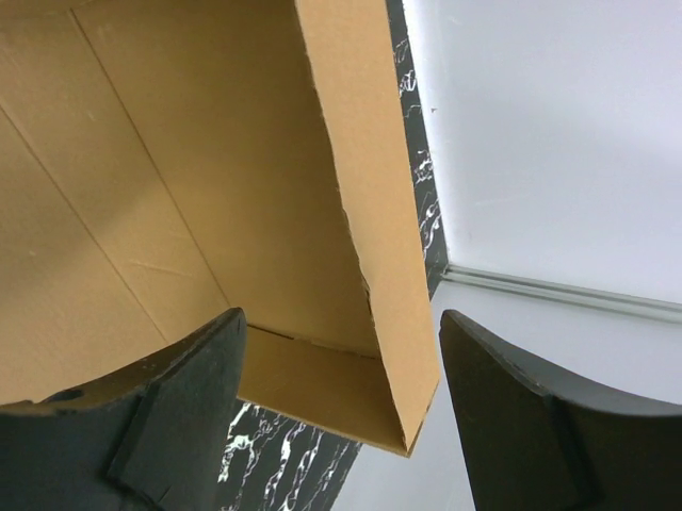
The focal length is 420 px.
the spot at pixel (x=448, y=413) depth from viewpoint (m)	0.683
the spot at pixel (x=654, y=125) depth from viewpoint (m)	0.507
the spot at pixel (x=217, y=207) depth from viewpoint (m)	0.268
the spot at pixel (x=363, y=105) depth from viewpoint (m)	0.147
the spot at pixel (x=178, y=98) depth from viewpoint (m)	0.221
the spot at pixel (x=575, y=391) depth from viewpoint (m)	0.073
